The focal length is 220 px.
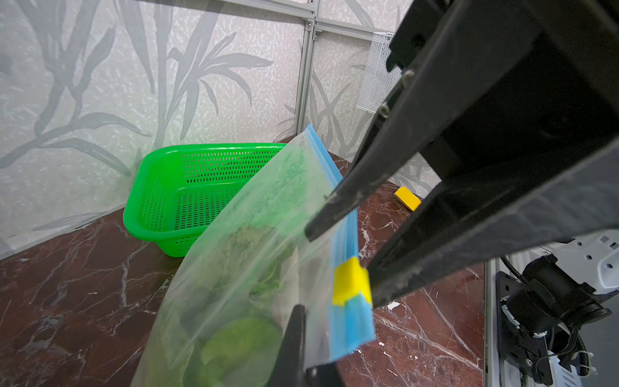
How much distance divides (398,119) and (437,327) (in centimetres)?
45.6

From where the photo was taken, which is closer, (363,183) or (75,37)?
(363,183)

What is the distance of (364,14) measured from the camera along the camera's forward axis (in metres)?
0.649

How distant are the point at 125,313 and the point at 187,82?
45.2cm

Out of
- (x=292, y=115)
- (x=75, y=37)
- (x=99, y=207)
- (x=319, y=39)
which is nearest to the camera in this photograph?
(x=75, y=37)

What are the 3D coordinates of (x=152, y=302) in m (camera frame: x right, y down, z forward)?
(-0.247, 0.163, 0.343)

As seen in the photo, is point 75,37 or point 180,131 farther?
point 180,131

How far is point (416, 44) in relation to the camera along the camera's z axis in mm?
89

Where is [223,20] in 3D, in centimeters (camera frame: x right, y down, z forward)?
(-20.4, -38.4, 51.7)

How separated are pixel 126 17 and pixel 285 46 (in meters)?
0.439

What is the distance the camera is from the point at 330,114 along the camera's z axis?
836mm

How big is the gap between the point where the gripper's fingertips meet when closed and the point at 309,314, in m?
0.012

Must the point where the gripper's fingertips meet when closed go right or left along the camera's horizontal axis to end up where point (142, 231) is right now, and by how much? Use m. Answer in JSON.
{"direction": "left", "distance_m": 0.249}

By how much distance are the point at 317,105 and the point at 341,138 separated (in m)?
0.153

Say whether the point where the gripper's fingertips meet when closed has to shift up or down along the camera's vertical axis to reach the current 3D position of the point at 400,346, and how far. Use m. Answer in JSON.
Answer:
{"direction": "down", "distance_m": 0.185}

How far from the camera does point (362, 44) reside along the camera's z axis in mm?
683

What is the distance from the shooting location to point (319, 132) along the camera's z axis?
89.3cm

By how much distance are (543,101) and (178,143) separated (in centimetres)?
63.9

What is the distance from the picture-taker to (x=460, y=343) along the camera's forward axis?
0.372 metres

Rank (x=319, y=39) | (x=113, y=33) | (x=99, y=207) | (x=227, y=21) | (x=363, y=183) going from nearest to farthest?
1. (x=363, y=183)
2. (x=113, y=33)
3. (x=99, y=207)
4. (x=227, y=21)
5. (x=319, y=39)

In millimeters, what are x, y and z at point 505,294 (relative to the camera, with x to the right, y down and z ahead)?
(405, 198, 445)

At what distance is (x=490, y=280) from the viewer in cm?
48.0

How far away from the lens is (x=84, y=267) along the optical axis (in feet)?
1.192

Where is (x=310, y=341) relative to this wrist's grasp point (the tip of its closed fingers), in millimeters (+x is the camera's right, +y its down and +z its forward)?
(1, -4, -23)

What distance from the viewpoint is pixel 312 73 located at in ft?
2.664

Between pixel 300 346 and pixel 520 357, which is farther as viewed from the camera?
pixel 520 357

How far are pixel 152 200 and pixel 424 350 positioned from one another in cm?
54.4
